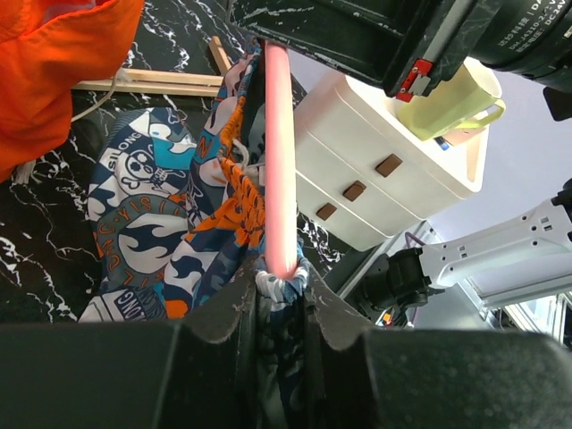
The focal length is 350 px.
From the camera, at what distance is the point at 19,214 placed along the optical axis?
16.15 inches

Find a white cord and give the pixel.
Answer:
(243, 154)

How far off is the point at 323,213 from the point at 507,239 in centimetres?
29.1

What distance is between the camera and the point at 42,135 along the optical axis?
370 mm

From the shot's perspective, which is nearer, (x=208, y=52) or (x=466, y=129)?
(x=466, y=129)

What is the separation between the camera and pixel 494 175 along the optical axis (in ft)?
2.388

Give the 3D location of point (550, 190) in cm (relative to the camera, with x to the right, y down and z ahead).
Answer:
(52.0, -5.3, 68.1)

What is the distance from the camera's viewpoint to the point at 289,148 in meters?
0.132

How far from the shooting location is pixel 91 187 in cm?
44.9

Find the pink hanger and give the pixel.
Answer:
[278,135]

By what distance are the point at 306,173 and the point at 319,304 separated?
49.5 centimetres

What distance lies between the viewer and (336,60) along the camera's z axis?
16.5 centimetres

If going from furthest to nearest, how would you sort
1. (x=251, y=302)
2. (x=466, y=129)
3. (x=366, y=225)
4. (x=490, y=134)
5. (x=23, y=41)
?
(x=490, y=134), (x=366, y=225), (x=466, y=129), (x=23, y=41), (x=251, y=302)

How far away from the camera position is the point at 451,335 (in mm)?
34

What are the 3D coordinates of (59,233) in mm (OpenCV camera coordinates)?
(-280, 20, 425)

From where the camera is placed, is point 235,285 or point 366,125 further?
point 366,125

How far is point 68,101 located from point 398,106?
0.425m

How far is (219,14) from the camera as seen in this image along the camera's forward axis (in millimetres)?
786

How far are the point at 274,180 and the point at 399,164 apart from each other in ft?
1.380
